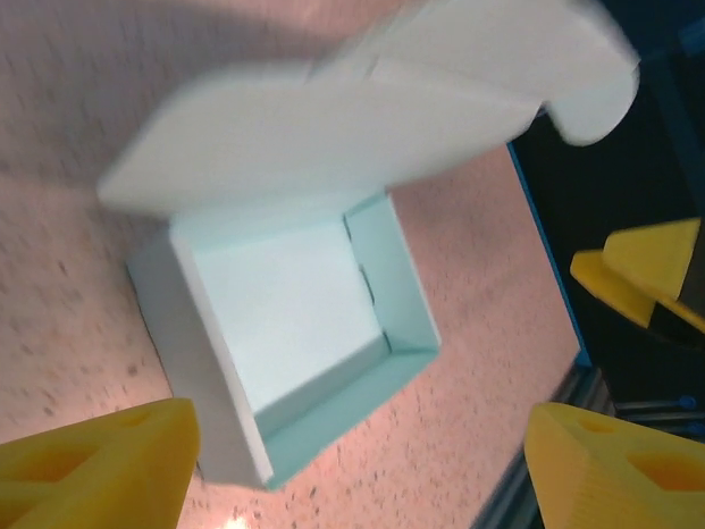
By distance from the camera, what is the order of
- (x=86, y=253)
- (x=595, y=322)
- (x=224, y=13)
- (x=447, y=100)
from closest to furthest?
(x=447, y=100) < (x=86, y=253) < (x=224, y=13) < (x=595, y=322)

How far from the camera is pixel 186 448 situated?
0.089m

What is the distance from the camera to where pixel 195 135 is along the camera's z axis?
11.1cm

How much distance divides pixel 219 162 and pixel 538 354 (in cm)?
44.0

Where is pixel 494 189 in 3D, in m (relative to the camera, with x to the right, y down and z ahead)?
(0.166, -0.088, 0.516)

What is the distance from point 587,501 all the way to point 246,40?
0.975ft

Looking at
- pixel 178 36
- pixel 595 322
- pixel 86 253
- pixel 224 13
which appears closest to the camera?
pixel 86 253

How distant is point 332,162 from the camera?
0.574 ft

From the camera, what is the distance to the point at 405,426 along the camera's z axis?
289mm

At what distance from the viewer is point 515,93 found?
16.9 centimetres

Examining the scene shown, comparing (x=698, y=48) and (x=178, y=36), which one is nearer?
(x=178, y=36)

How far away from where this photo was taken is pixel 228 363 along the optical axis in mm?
165

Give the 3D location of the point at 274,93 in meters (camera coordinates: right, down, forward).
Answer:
(-0.019, -0.041, 0.105)

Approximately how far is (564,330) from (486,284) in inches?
7.68

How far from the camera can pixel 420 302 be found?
0.896 feet

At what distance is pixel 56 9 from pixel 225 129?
15.1cm

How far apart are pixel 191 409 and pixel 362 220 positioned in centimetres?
20.8

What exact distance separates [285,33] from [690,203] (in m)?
0.517

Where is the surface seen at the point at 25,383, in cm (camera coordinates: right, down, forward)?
(-11.3, 4.1, 15.2)

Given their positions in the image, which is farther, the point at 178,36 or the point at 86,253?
the point at 178,36

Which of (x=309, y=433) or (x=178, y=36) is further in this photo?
(x=178, y=36)

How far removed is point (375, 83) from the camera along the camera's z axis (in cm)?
11.9

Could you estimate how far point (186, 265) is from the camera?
164mm
